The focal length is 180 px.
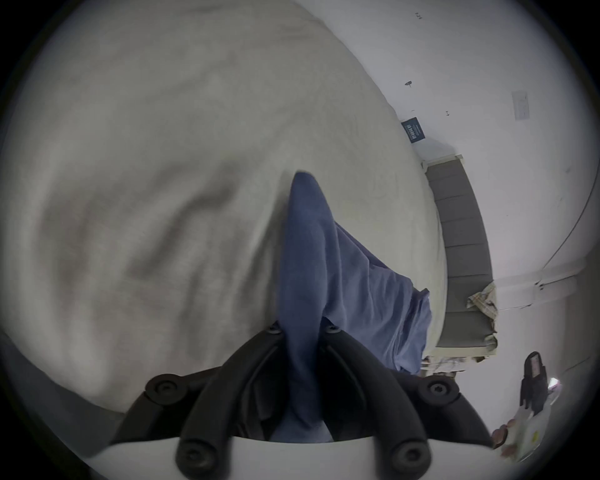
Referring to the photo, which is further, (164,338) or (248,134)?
(248,134)

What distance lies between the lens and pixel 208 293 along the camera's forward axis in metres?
0.086

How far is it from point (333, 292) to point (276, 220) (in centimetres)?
6.4

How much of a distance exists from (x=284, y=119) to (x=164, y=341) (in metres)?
0.185

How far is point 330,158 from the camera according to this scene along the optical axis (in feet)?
0.578

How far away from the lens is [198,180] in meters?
0.085

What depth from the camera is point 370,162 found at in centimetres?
25.4

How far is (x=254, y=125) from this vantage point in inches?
4.44

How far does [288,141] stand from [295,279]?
11.3 cm

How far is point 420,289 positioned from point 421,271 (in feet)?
0.171

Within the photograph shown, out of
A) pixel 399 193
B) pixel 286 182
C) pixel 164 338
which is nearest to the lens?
pixel 164 338

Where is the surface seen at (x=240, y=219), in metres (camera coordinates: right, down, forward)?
(-0.036, -0.013, 0.103)

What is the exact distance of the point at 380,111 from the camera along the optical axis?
0.420 meters

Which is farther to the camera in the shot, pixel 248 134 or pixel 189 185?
pixel 248 134

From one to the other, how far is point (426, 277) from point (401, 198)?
0.988 ft

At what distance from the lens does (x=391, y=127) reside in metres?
0.473

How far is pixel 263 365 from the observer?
63mm

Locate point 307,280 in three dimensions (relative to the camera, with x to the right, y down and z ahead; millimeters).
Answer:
(4, 22, 97)

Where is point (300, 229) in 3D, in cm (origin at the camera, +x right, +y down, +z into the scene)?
(0.0, -0.6, 10.4)

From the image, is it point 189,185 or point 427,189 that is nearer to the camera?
point 189,185

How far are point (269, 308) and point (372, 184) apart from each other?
0.735 ft

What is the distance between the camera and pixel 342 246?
0.151 m

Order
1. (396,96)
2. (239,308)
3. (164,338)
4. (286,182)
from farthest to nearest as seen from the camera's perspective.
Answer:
1. (396,96)
2. (286,182)
3. (239,308)
4. (164,338)
